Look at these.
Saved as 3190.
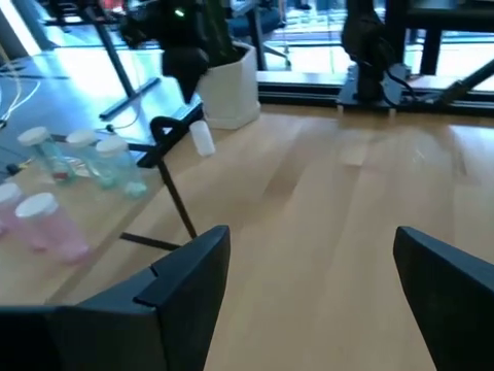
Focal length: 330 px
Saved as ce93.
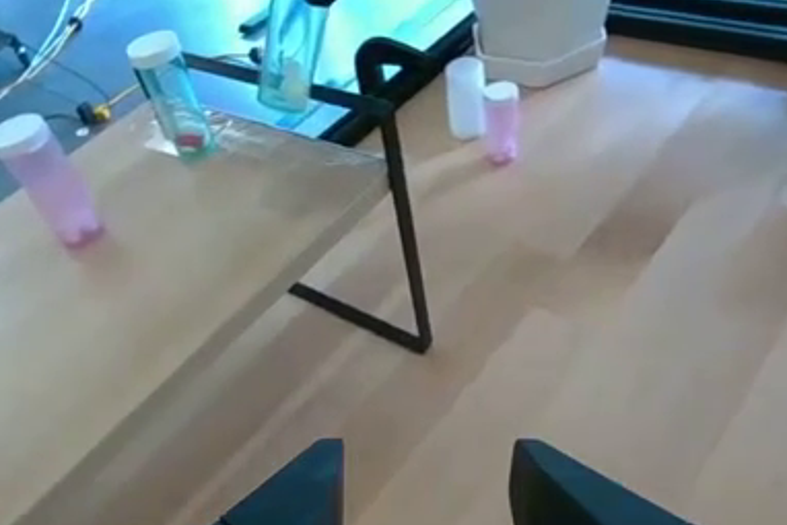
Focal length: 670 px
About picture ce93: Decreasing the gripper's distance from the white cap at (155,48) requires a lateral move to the left.
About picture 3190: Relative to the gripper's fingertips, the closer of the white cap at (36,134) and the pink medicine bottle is the pink medicine bottle.
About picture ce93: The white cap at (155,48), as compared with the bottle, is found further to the right in the image.
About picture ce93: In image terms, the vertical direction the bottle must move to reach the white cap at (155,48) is up.
